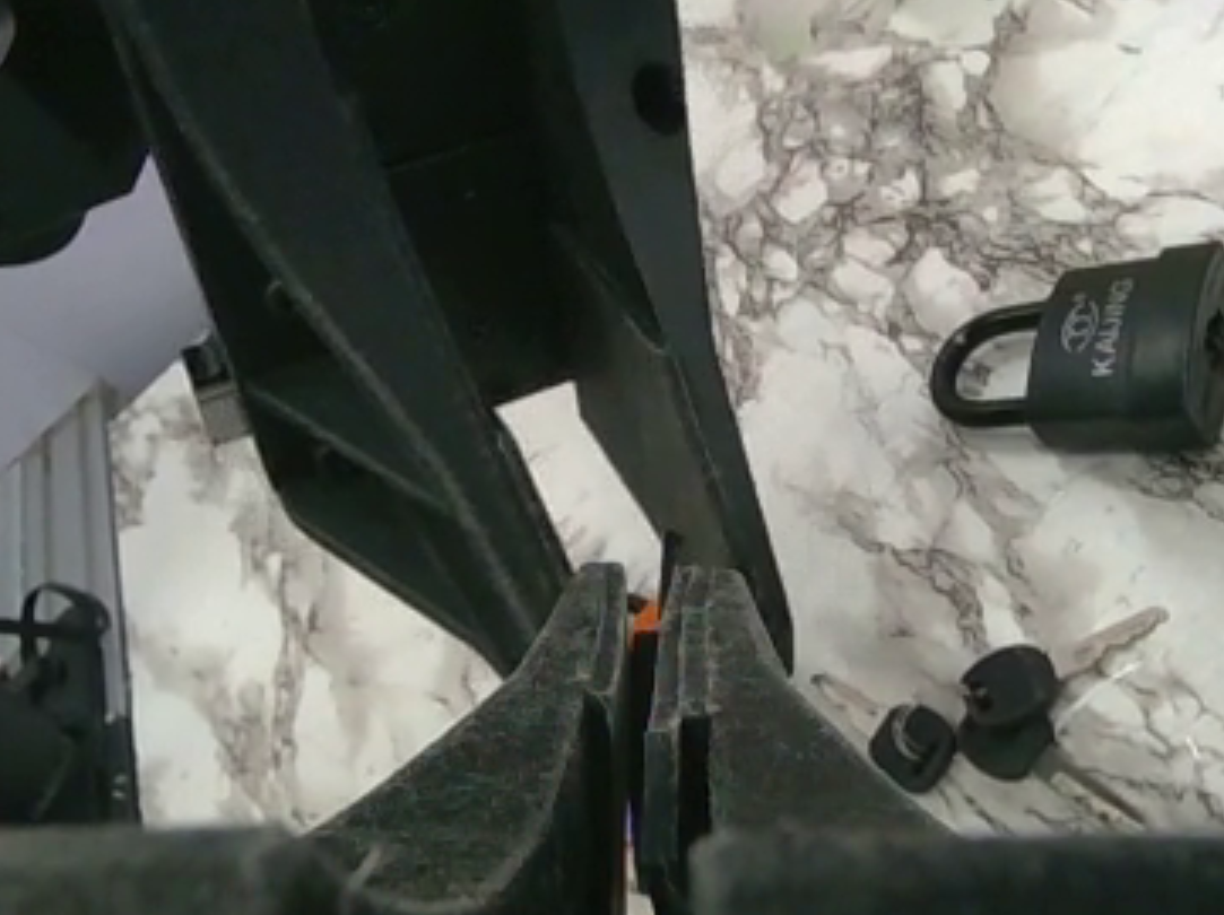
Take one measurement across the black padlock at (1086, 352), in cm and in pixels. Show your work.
Real size ≈ 5.3 cm
Edges: (1084, 270), (1090, 453)
Size in pixels = √((1090 - 1084)² + (453 - 270)²) = 183 px
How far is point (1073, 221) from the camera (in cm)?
42.4
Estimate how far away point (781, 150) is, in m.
0.534
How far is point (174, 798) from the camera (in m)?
0.523
